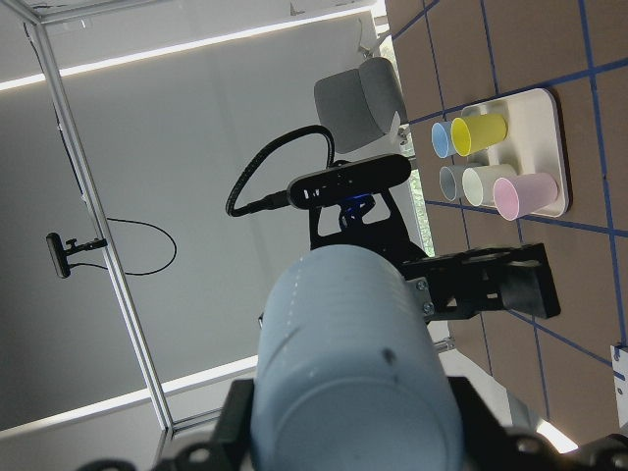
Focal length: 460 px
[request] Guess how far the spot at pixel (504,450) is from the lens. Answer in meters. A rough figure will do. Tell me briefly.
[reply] Seen from the camera, the spot at pixel (504,450) lies at a depth of 0.11 meters.
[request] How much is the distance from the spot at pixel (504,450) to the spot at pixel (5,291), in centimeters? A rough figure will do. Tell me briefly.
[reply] From the spot at pixel (504,450) to the spot at pixel (5,291) it is 291 centimeters.
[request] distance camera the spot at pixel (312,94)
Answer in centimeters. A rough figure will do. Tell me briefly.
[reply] The spot at pixel (312,94) has a depth from the camera of 242 centimeters.
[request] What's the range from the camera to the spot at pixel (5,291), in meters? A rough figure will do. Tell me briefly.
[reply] In this image, the depth of the spot at pixel (5,291) is roughly 2.45 meters.
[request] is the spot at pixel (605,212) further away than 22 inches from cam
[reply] Yes
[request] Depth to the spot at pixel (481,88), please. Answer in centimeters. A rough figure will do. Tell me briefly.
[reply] The depth of the spot at pixel (481,88) is 93 centimeters.
